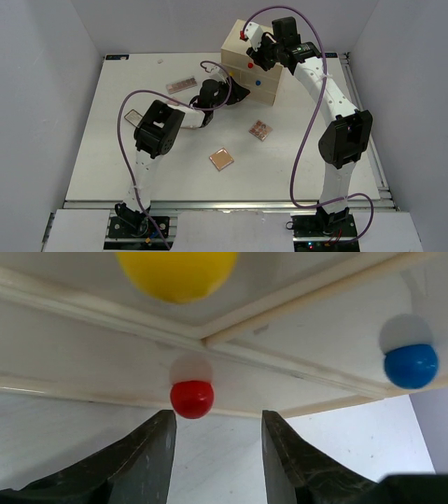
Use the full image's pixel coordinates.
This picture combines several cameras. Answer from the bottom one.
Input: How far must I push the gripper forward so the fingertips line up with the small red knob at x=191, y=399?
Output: That'd be 0.9 centimetres.
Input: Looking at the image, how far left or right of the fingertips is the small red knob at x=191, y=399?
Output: 1.1 centimetres to the left.
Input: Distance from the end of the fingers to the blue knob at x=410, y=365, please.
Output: Close to 7.5 centimetres.
